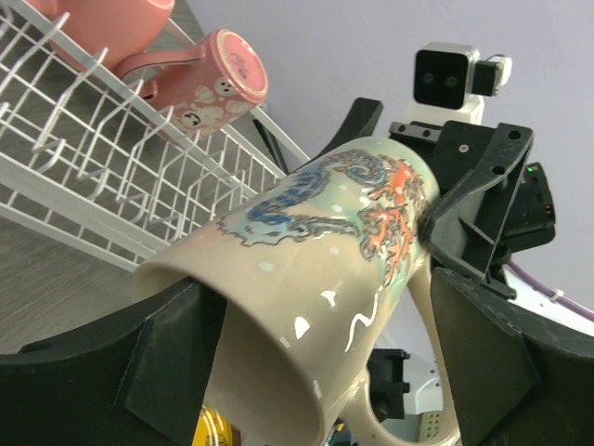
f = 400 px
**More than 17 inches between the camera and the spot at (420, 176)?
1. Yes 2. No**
2.

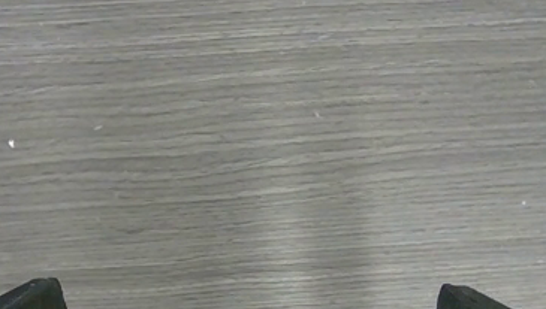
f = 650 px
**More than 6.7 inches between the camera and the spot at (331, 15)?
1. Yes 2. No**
1.

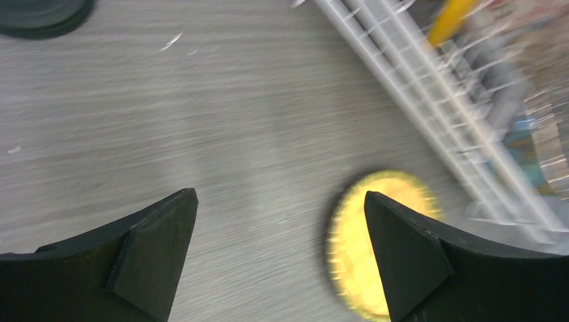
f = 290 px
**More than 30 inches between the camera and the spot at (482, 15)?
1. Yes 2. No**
2.

